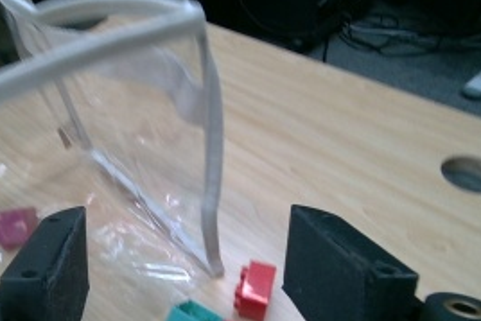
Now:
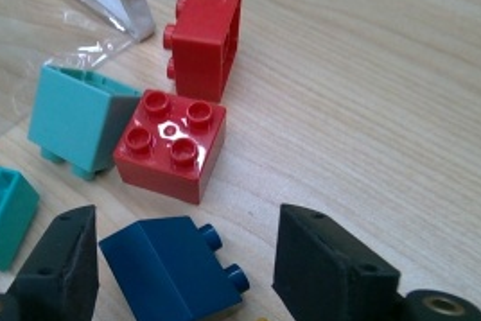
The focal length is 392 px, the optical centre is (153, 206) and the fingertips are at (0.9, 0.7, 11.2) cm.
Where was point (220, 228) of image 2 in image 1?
out of view
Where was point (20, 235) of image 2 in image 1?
out of view
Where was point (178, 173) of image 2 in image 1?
out of view
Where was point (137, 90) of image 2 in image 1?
[216, 314]
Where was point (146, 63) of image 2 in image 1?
[218, 292]
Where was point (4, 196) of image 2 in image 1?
out of view
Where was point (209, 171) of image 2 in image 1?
out of view
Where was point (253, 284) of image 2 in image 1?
out of view
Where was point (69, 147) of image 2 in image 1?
out of view
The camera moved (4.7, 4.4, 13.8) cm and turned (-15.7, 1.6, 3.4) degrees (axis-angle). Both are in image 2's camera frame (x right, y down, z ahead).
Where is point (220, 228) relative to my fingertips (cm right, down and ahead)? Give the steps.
Match in image 1: out of view, so can't triangulate
Estimated depth ≈ 13.9 cm
Right of the camera = (x - centre x) * depth / focal length = (220 - 153) * 13.9 / 392 = 2.4 cm
Down from the camera = (y - centre y) * depth / focal length = (228 - 206) * 13.9 / 392 = 0.8 cm
From the fingertips = (right, down, depth) - fingertips = (2.4, 0.8, 13.9) - (0.9, 0.7, 11.2) = (1.5, 0.1, 2.7) cm
Would closing now pinch that exact spot? no
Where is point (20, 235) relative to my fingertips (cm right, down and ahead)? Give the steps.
Match in image 1: out of view, so can't triangulate
Estimated depth ≈ 14.1 cm
Right of the camera = (x - centre x) * depth / focal length = (20 - 153) * 14.1 / 392 = -4.8 cm
Down from the camera = (y - centre y) * depth / focal length = (235 - 206) * 14.1 / 392 = 1.0 cm
From the fingertips = (right, down, depth) - fingertips = (-4.8, 1.0, 14.1) - (0.9, 0.7, 11.2) = (-5.7, 0.3, 2.9) cm
Would closing now pinch that exact spot? no
